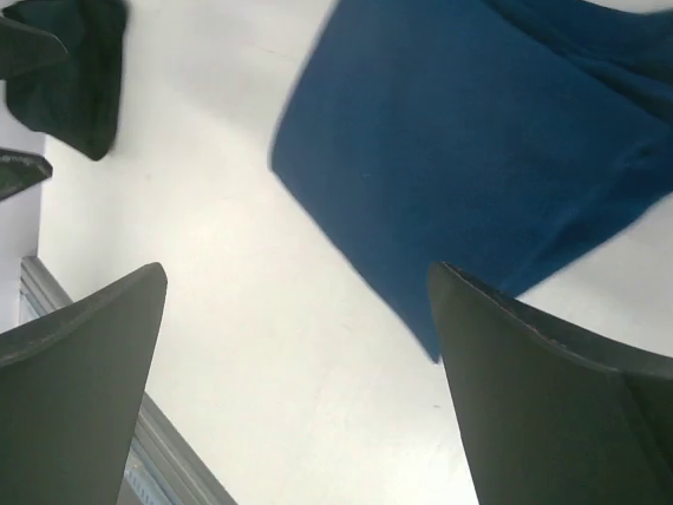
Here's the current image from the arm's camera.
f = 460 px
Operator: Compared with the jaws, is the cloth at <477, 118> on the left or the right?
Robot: right
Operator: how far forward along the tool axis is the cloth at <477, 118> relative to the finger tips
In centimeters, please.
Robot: about 14.3 cm
